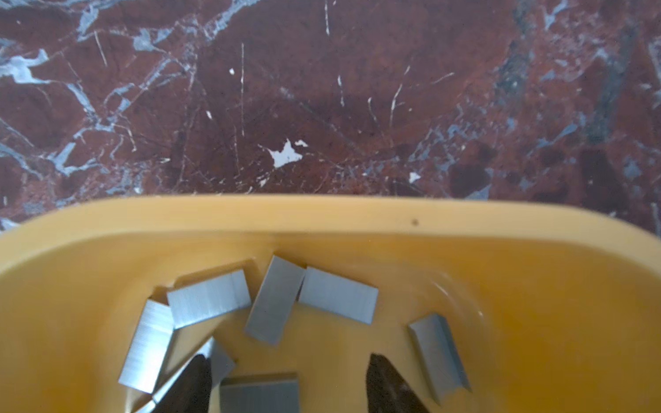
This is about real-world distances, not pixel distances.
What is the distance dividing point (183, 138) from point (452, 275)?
0.113 m

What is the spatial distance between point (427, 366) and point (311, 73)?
0.371 ft

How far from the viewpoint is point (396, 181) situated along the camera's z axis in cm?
12.4

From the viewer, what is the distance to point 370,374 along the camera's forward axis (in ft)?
0.316

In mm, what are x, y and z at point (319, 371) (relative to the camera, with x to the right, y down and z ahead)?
(-5, 57, 112)

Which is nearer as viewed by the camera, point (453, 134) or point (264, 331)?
point (264, 331)

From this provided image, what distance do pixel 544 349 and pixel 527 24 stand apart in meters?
0.120

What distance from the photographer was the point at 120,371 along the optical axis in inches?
3.73

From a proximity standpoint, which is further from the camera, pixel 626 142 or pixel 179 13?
pixel 626 142

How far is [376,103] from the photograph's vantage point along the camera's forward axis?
0.406 feet

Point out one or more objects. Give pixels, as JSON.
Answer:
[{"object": "yellow tray", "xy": [10, 298]}]

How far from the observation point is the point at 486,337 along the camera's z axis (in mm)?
122

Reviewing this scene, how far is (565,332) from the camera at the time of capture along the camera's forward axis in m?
0.092

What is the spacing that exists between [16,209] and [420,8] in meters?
0.175

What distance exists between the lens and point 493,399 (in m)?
0.120

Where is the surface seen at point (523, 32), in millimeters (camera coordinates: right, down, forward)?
(80, -69, 138)

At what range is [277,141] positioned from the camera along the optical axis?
115mm
